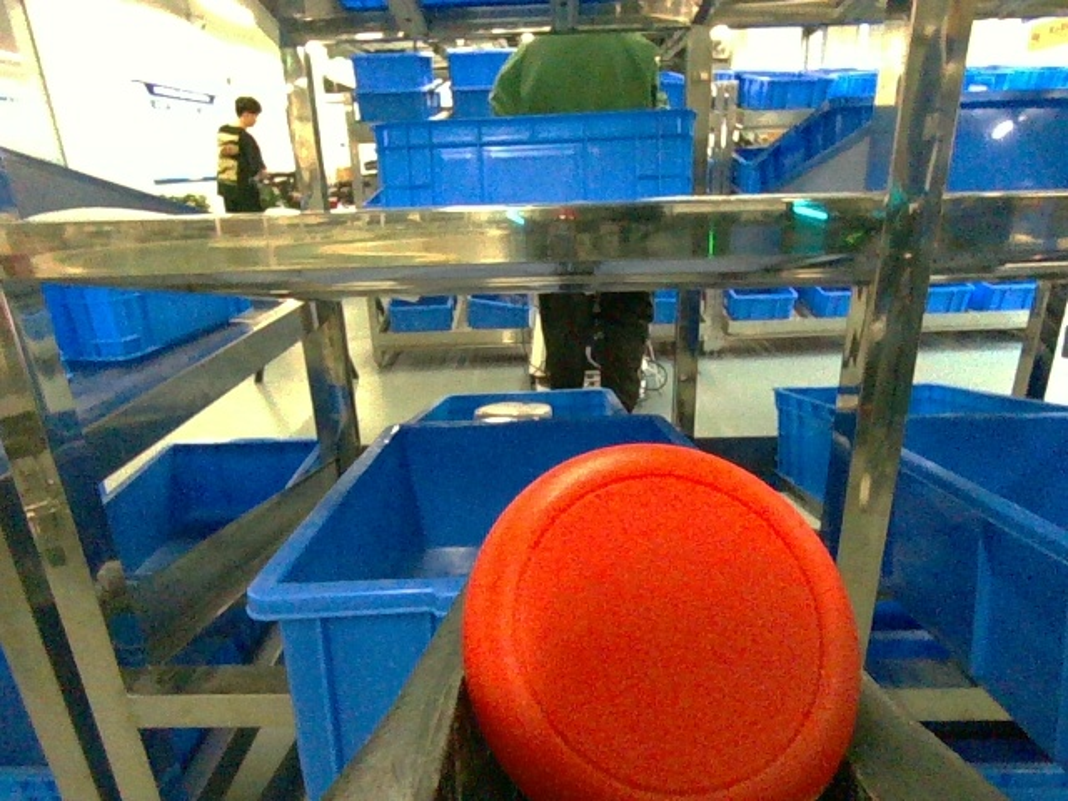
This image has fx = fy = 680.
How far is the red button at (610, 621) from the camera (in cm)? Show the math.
True size ≈ 3.8 cm
Edges: (463, 621), (853, 621)
Size in the image = 853 − 463 = 390 px
Distance = focal length × true size / size in the image = 680 × 3.8 / 390 = 6.6 cm
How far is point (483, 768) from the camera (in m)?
0.068
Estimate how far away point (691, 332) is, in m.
1.241
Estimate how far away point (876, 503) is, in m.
0.519
